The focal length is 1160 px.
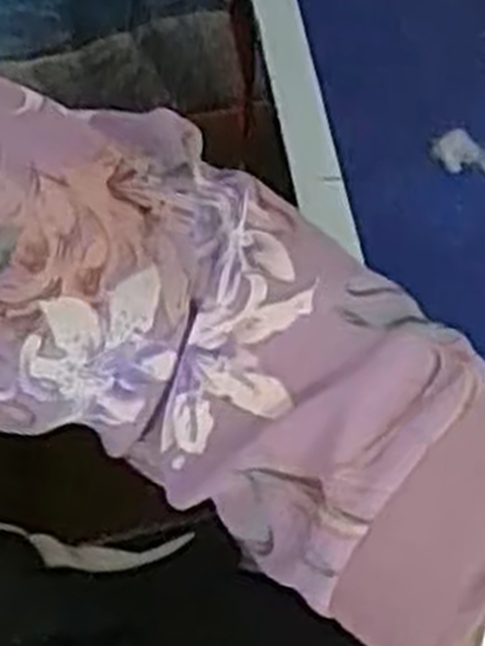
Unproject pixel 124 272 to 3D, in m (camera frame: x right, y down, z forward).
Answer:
(-0.034, -0.015, 0.339)

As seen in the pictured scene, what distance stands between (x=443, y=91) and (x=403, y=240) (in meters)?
0.074

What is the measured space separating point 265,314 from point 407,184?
123 mm

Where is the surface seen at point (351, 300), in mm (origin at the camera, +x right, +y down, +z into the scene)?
(33, -7, 352)

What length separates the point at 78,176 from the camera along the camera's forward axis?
337 mm

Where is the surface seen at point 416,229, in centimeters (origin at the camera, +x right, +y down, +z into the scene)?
(6.6, -3.5, 43.5)

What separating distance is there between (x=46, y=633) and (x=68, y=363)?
19.1 centimetres

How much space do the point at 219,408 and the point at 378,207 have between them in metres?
0.127

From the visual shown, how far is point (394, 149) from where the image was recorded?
45.2 centimetres

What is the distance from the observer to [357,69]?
0.477 m

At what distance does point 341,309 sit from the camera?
351 millimetres

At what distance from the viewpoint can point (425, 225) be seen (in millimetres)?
436

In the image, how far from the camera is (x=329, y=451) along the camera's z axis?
1.100ft

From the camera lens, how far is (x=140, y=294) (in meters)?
0.343

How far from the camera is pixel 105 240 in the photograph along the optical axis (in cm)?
33.8

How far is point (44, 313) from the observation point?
32.1cm
